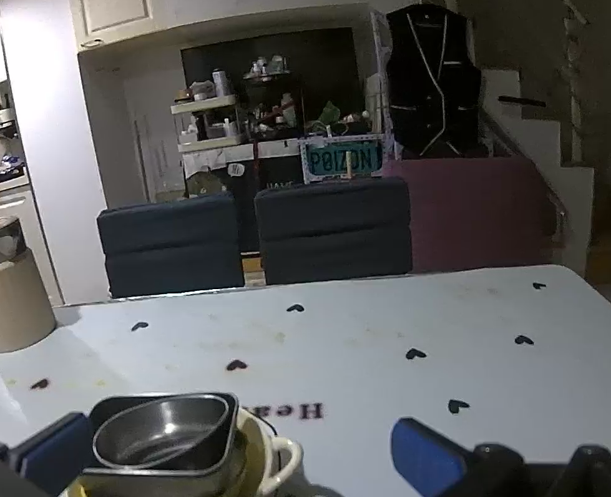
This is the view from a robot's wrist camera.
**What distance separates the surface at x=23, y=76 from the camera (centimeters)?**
197.8 cm.

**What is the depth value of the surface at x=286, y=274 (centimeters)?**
117.1 cm.

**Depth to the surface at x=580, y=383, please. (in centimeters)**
47.3 cm.

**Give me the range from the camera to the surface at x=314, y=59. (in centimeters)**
236.1 cm.

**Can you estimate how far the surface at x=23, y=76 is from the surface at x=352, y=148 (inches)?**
67.9 in.

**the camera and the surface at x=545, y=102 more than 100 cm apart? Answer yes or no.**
Yes.

